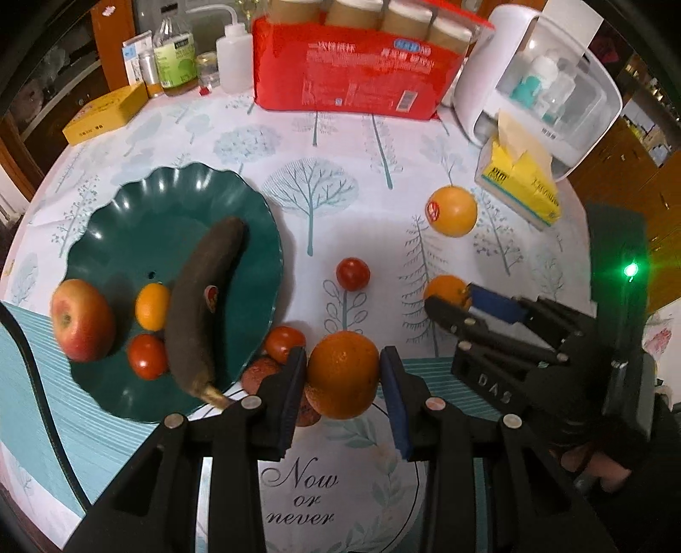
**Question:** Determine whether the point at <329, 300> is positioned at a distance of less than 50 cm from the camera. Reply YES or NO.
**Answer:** YES.

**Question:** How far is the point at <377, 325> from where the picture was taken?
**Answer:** Around 21.5 cm.

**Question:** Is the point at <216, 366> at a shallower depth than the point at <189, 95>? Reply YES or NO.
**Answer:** YES.

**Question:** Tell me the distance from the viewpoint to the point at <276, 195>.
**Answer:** Around 24.8 cm.

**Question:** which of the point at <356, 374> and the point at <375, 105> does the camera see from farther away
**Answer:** The point at <375, 105>.

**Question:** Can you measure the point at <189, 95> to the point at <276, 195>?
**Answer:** Around 33.0 cm.

